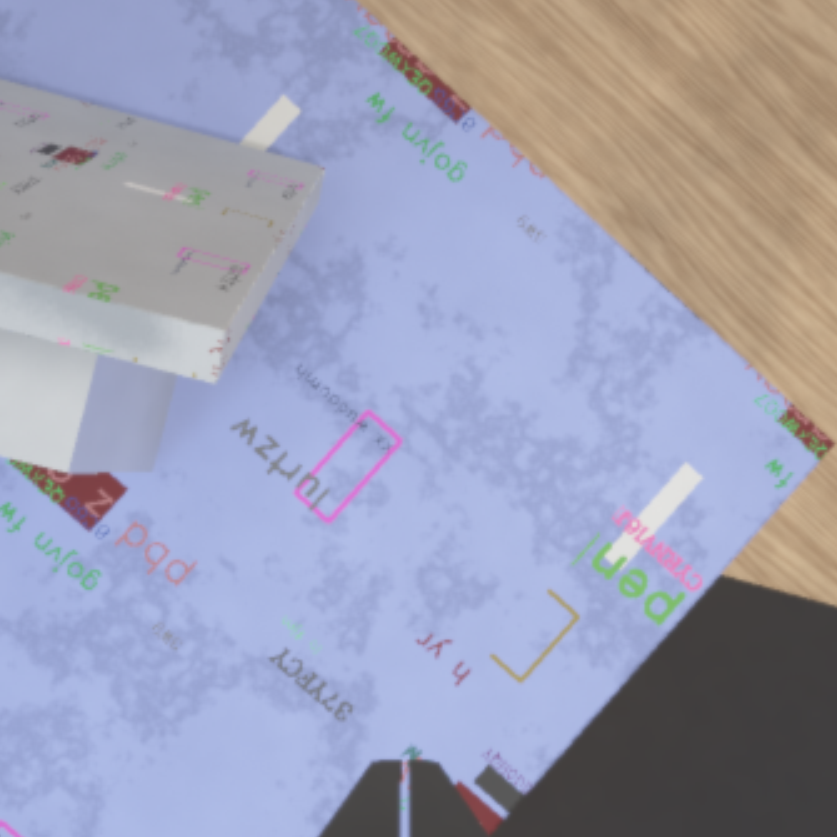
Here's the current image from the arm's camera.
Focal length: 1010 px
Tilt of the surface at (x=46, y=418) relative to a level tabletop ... 0 deg
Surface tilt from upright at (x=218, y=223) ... 30 deg
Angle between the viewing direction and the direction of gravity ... 5 deg
